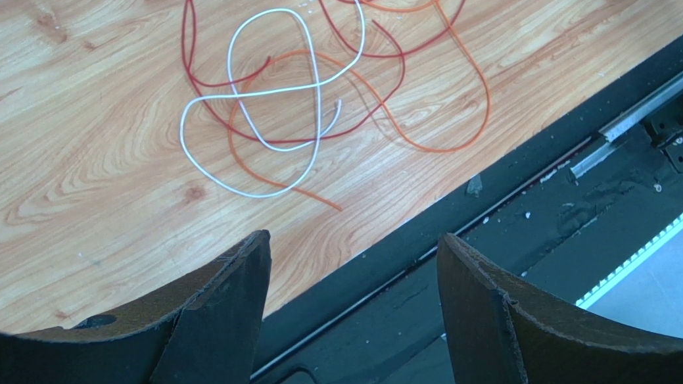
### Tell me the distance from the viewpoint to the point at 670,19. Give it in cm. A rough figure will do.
45 cm

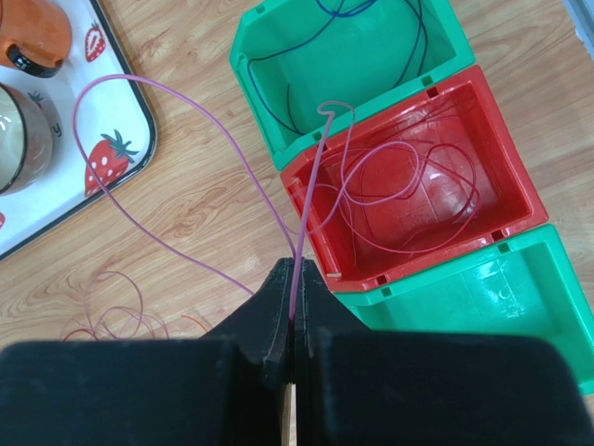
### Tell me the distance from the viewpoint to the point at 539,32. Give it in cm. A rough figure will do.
33 cm

